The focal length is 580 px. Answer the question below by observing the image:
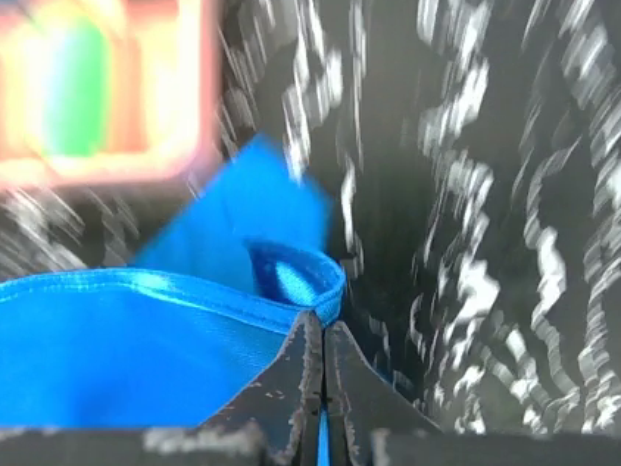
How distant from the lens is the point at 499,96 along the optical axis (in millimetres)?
461

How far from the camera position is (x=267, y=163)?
1.553ft

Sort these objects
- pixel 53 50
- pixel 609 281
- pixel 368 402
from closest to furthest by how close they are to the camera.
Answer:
1. pixel 368 402
2. pixel 609 281
3. pixel 53 50

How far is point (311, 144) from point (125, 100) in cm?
14.6

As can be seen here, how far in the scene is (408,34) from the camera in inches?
19.08

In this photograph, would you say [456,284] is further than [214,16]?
No

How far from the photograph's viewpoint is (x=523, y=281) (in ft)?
1.400

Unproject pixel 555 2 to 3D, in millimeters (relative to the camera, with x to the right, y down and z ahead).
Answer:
(201, -190, 471)

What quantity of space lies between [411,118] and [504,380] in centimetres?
21.6

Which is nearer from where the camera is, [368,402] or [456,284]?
[368,402]

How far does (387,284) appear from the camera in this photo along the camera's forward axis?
1.450 feet

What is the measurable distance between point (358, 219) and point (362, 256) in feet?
0.098

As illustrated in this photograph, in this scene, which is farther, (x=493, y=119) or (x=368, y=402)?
(x=493, y=119)

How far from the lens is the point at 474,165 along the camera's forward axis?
452mm

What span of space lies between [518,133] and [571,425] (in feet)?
0.736

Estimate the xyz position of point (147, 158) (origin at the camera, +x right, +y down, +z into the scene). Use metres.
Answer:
(-0.121, -0.056, 0.437)

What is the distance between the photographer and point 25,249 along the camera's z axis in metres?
0.495

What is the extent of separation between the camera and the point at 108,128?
0.422 metres

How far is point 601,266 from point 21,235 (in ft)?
1.543

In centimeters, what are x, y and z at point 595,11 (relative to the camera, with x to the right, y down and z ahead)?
(23.1, -18.1, 46.5)

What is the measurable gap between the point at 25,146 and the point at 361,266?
278 millimetres

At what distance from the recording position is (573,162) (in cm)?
44.0

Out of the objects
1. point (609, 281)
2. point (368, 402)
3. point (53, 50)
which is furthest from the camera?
point (53, 50)
